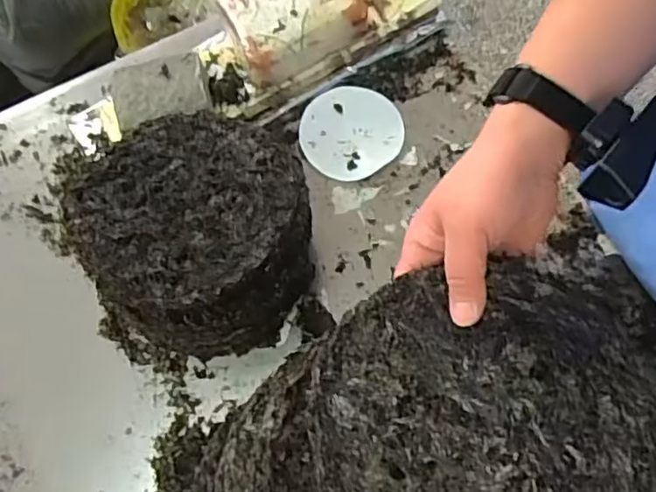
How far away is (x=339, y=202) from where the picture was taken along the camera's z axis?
0.69 metres

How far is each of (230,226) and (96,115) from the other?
0.29m

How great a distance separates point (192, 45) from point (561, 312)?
1.917 ft

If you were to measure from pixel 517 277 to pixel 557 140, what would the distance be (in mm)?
87

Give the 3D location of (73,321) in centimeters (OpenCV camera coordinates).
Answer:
(-27.0, 8.0, 66.3)

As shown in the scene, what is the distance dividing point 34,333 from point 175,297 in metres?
0.25

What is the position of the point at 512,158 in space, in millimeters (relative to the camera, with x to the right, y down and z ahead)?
(107, -51, 363)

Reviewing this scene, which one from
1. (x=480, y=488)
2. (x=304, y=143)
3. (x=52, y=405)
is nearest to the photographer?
(x=480, y=488)

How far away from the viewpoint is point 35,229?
2.293 ft

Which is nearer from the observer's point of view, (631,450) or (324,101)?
(631,450)

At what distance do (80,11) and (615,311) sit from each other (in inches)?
30.13

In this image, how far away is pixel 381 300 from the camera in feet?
1.24

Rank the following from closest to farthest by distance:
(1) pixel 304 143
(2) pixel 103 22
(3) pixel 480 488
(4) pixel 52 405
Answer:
(3) pixel 480 488 → (4) pixel 52 405 → (1) pixel 304 143 → (2) pixel 103 22

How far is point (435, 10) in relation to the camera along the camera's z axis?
0.75 meters

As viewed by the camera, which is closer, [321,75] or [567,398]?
[567,398]

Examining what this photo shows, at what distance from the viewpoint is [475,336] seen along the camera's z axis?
0.37 metres

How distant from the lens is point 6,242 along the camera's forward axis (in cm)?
69.2

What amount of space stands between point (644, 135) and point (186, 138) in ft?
1.25

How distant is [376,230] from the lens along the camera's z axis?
67.8cm

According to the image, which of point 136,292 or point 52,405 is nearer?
point 136,292

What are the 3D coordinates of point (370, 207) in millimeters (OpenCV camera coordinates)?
(47, -43, 687)

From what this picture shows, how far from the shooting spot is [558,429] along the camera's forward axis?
0.35 metres

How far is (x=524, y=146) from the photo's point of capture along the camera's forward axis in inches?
14.47
